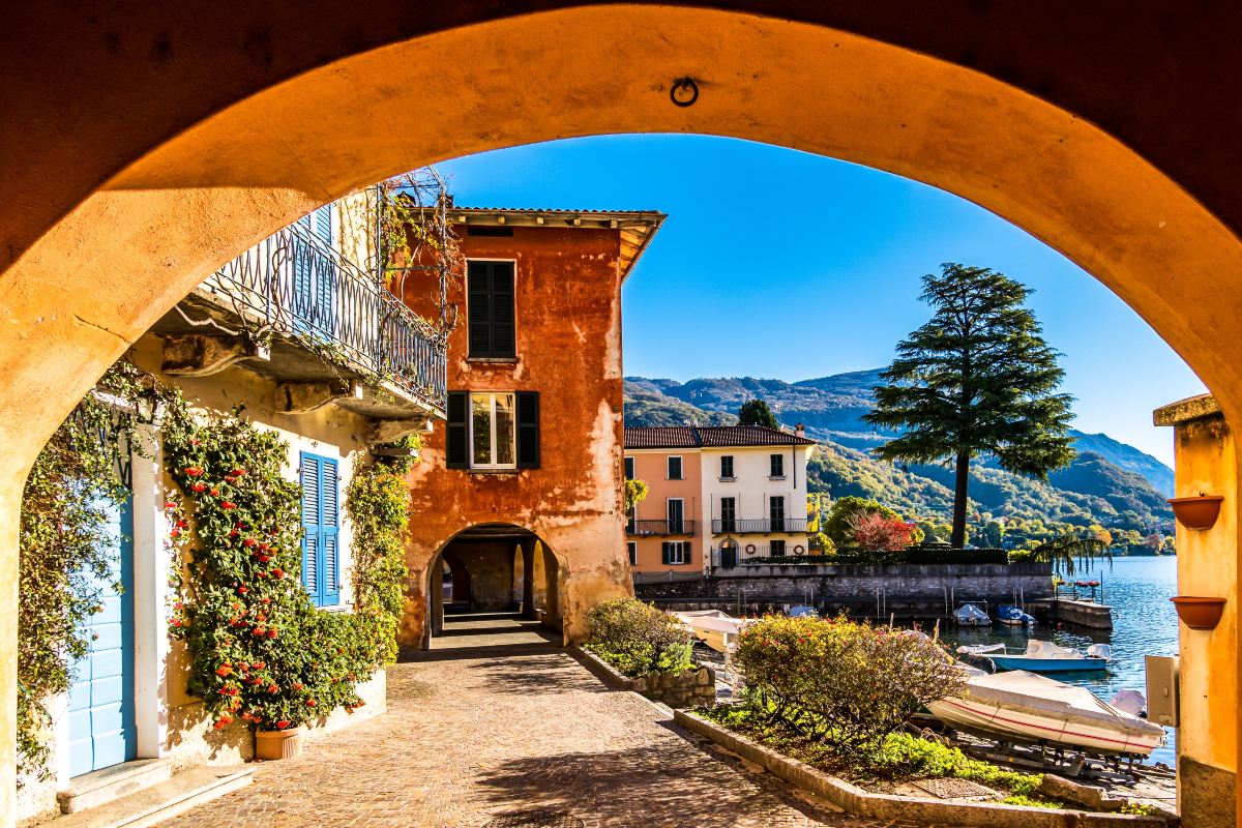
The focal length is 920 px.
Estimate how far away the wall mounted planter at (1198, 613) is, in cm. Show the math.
Endpoints: (1170, 600), (1226, 602)
True size ~ 38.2 cm
Size in pixels = sqrt((1226 - 1170)**2 + (602 - 600)**2) = 56 px
Depth = focal length * true size / size in pixels = 920 * 38.2 / 56 = 627.6 cm
